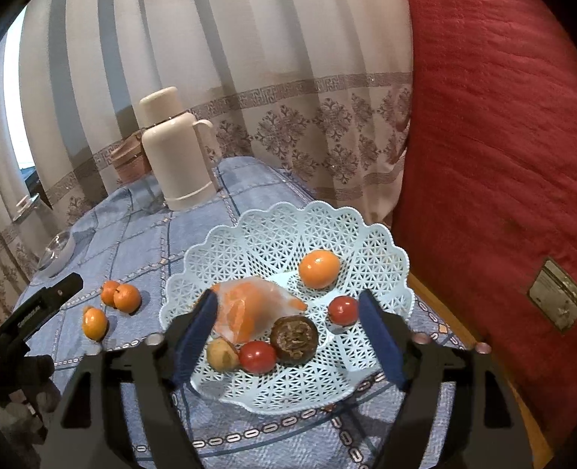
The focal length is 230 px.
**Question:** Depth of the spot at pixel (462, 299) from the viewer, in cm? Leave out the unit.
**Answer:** 74.3

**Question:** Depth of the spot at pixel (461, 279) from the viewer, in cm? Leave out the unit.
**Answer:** 74.0

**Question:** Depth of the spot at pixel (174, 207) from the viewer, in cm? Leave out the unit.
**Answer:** 43.7

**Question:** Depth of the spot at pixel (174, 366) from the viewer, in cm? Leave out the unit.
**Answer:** 6.3

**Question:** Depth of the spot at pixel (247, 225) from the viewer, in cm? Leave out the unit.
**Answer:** 26.7

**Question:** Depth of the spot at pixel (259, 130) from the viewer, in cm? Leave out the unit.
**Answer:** 61.5

